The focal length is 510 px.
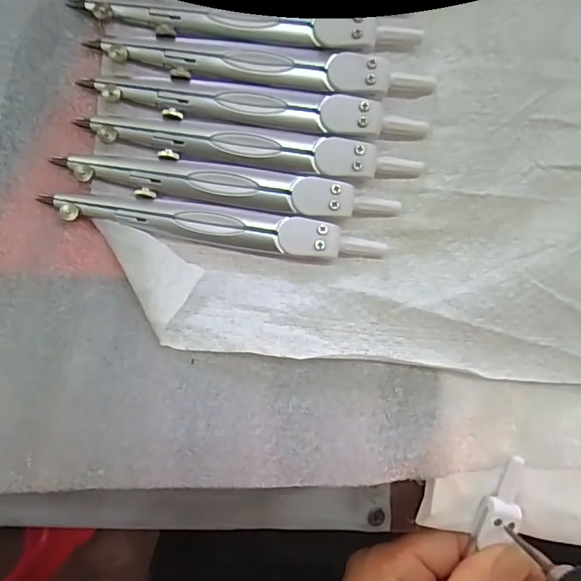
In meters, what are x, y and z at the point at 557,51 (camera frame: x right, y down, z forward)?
(0.105, -0.094, 0.200)

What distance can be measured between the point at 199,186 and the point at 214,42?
0.179 ft

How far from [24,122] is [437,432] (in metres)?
0.196

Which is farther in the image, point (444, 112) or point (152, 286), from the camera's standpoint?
point (444, 112)

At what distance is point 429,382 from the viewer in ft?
0.656

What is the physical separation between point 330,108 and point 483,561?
0.616 feet

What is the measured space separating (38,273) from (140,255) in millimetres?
40

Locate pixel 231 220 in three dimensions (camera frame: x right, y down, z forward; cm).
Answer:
(-2.3, -2.7, 19.4)

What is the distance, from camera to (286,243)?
0.193m

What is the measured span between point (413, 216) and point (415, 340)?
0.161 ft

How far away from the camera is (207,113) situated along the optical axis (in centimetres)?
19.3

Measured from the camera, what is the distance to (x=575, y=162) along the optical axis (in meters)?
0.205

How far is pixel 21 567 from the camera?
0.648 metres

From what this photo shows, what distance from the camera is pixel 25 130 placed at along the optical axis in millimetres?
191

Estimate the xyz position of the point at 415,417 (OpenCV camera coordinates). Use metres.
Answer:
(0.048, 0.049, 0.194)

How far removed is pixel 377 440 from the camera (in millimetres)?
187

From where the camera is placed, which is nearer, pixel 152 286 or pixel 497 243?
pixel 152 286

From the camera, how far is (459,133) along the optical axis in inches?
7.82

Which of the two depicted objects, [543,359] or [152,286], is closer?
[152,286]

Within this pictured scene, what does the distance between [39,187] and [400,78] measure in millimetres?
144

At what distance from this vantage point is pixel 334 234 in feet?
0.635
